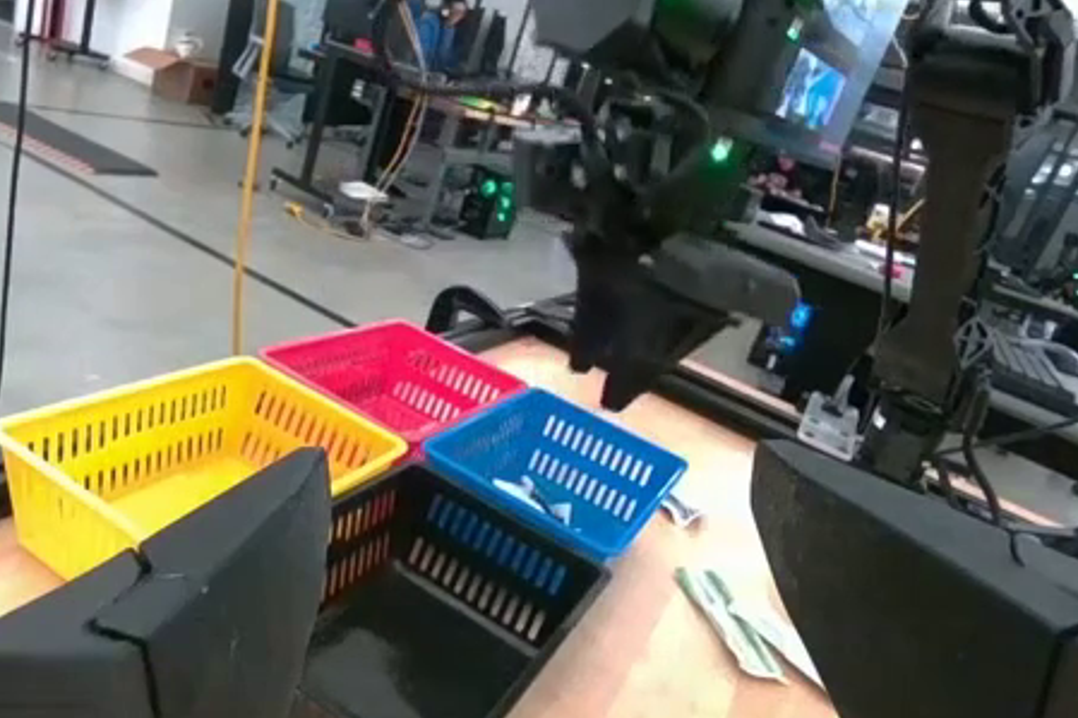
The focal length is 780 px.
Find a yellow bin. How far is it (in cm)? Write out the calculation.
Location: (130, 455)
Edges: (13, 505), (346, 410)
Size in pixels = √((346 − 13)² + (505 − 410)²) = 346 px
Real size ≈ 15.3 cm
Depth = focal length × real size / size in pixels = 780 × 15.3 / 346 = 34.5 cm
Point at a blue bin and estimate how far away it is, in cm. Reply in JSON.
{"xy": [594, 467], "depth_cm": 49.9}
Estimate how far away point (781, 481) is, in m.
0.098
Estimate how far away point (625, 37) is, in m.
0.308
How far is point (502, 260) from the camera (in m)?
4.159
